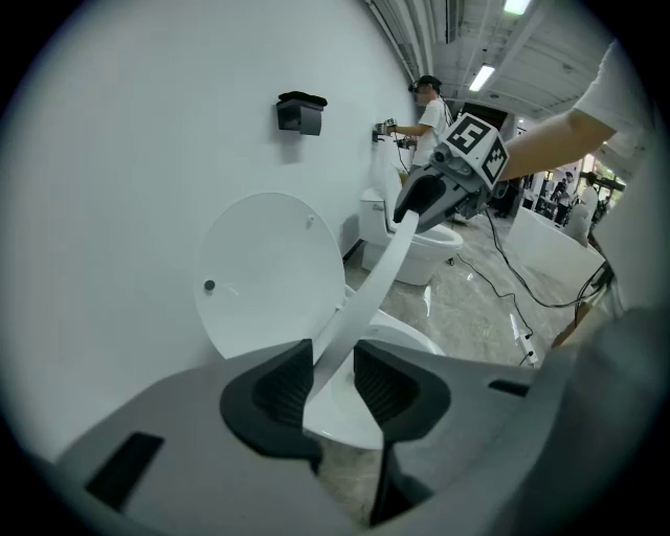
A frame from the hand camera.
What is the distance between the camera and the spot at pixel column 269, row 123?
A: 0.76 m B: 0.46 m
B: 0.46 m
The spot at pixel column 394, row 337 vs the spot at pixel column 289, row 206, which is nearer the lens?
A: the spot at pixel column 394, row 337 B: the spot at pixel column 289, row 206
B: the spot at pixel column 289, row 206
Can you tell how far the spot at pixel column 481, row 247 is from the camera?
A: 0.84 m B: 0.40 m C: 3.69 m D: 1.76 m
D: 1.76 m
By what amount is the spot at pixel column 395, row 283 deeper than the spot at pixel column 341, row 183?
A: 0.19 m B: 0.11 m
A: 0.19 m
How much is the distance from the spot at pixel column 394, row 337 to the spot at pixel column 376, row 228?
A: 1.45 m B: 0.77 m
B: 0.77 m
